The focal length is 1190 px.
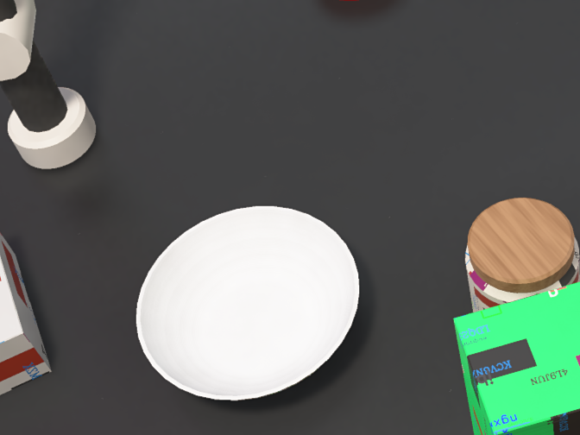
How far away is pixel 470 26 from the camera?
1.027 metres

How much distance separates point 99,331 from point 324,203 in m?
0.201

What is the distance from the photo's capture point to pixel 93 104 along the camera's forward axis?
3.487 ft

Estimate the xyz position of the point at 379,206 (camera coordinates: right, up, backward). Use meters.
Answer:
(0.070, 0.008, -0.930)

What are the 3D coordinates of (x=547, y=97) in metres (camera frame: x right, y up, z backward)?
(0.209, 0.097, -0.961)

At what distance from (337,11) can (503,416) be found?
22.81 inches

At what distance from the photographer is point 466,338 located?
597mm

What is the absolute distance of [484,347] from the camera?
0.592m

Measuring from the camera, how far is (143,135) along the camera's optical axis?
1.028m

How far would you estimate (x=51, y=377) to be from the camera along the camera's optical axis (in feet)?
2.944

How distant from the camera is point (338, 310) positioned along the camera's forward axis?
86.0 cm

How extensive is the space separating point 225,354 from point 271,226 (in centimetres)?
10.5

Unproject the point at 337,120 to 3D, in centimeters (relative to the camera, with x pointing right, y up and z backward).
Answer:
(3.9, 8.1, -99.3)

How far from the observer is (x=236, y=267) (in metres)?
0.913

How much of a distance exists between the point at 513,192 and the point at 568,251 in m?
0.164

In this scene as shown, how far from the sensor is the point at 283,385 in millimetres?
808
